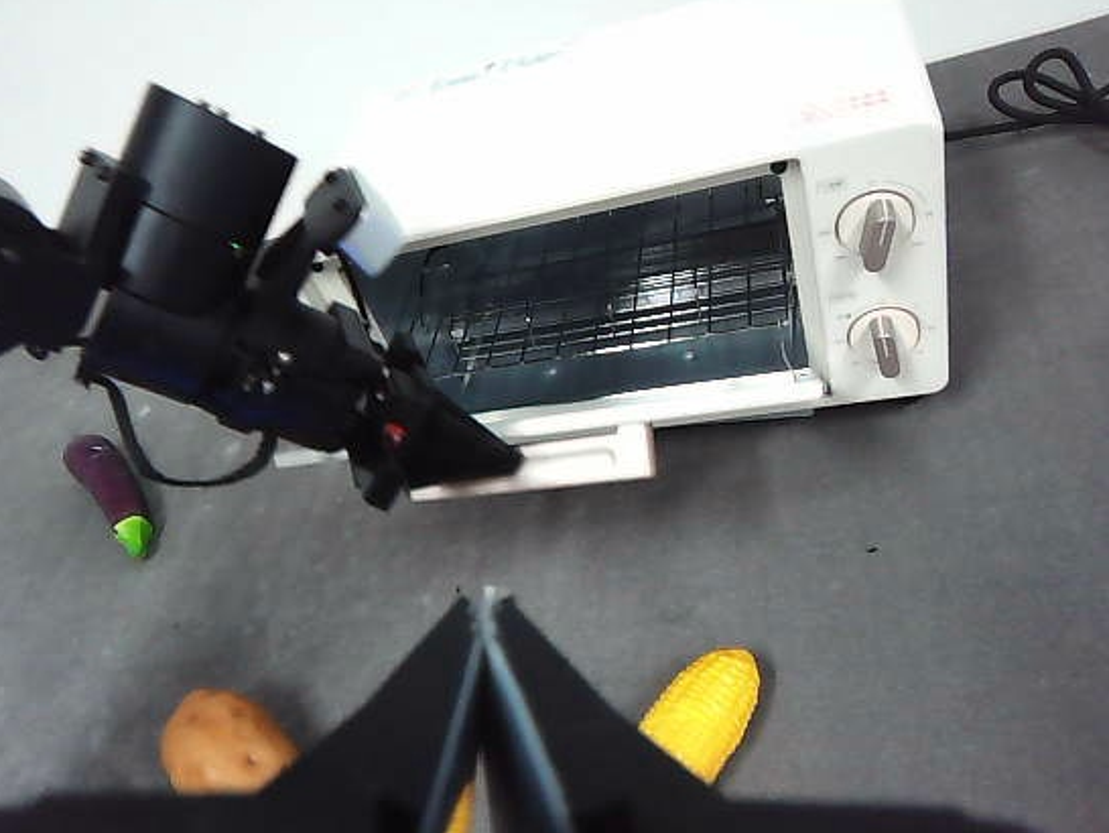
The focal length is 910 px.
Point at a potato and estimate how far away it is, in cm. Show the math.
Location: (226, 740)
Opposite edges: (159, 741), (291, 741)
Size in pixels = 291 - 159 = 132 px
True size: about 7.6 cm
Distance = focal length * true size / size in pixels = 910 * 7.6 / 132 = 52.4 cm
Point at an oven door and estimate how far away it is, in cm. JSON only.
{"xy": [537, 454], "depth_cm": 52.7}
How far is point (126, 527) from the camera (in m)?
0.709
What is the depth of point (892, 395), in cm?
53.8
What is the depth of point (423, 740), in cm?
8.8
